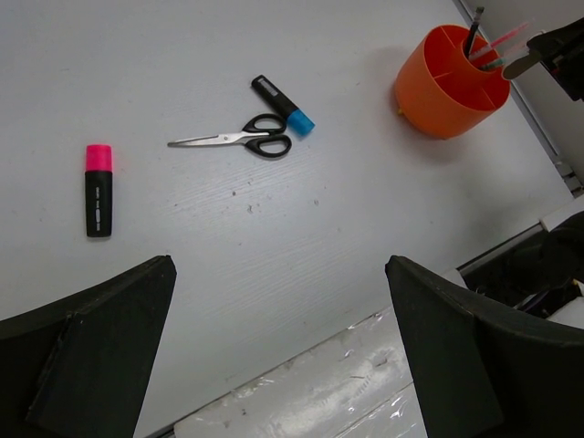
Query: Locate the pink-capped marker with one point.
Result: (x=99, y=190)
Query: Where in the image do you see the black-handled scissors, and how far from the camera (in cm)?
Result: (x=242, y=141), 46 centimeters
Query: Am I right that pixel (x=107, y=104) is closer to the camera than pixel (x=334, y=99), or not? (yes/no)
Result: yes
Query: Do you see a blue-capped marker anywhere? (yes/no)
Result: yes
